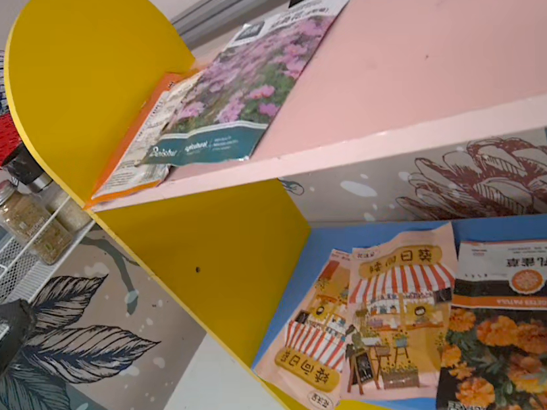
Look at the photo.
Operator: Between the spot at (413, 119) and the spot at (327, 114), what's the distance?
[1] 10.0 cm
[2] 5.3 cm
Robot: [2]
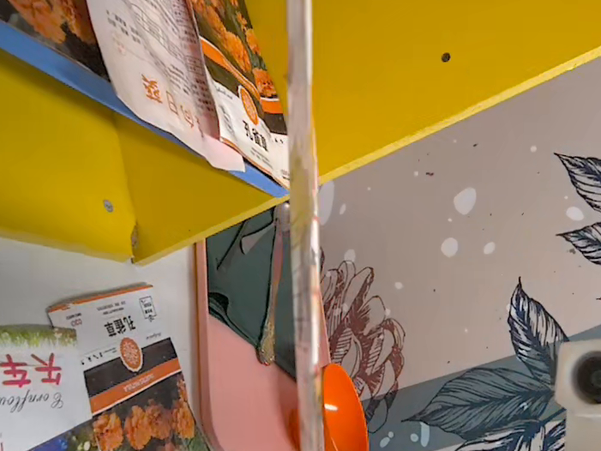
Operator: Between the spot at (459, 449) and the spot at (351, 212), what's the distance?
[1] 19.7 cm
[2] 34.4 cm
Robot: [2]
